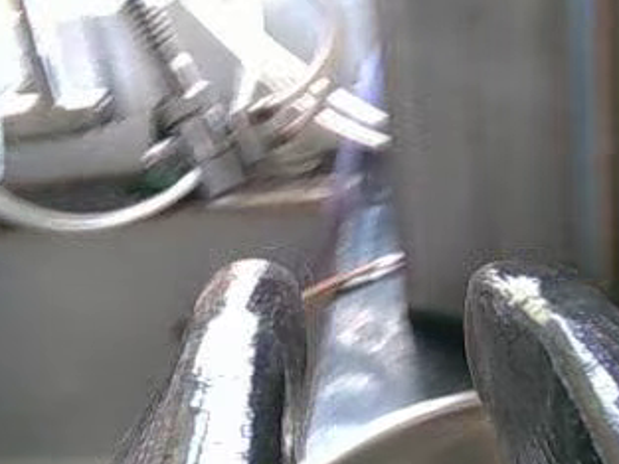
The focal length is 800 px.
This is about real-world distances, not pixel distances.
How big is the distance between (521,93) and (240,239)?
0.314 meters

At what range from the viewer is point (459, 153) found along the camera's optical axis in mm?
297

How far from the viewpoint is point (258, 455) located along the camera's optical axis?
0.203 ft

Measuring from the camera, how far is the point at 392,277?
1.273 ft

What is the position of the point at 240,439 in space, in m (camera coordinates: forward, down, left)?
(0.062, 0.016, 0.006)

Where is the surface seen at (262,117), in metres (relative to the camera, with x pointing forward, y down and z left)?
(0.403, -0.058, 0.025)

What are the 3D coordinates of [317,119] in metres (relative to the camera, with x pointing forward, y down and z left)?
(0.445, -0.063, -0.004)

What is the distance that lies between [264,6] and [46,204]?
21.4 cm

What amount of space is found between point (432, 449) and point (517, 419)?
150 mm

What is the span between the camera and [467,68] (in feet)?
0.926

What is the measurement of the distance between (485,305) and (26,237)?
546 millimetres

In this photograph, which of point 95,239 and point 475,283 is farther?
point 95,239

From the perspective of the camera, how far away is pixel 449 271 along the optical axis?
0.323 meters

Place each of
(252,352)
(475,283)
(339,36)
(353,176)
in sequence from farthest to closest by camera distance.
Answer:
(353,176)
(339,36)
(475,283)
(252,352)

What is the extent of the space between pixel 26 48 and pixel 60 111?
4.8cm

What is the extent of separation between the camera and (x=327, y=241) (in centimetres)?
53.8

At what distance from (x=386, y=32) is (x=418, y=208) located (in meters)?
0.071

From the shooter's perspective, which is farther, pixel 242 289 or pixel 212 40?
pixel 212 40

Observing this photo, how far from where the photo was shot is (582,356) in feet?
0.229

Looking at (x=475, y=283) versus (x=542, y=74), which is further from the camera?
(x=542, y=74)

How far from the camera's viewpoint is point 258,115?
0.402 m

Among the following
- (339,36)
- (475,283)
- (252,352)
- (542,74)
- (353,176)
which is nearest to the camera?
(252,352)

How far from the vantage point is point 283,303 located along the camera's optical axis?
8.6cm
